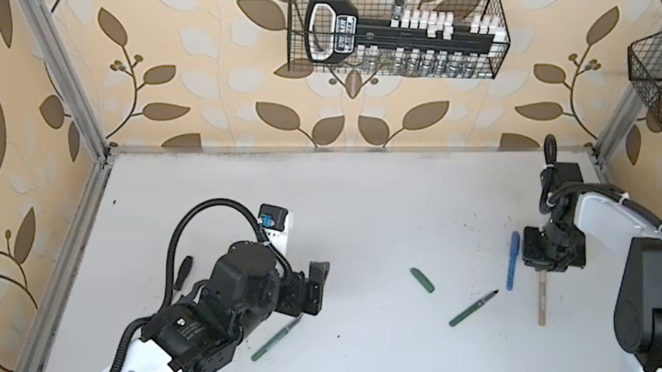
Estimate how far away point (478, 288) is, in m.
0.996
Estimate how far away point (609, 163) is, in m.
1.251
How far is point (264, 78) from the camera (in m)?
1.107
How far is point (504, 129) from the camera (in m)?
1.215
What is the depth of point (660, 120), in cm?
83.4
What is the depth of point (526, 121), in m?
1.190
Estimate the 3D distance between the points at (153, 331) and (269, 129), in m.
0.740
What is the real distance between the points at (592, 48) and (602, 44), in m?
0.019
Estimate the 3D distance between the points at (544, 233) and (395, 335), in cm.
30.8
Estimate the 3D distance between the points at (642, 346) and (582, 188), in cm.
27.2
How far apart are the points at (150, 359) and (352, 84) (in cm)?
76.6
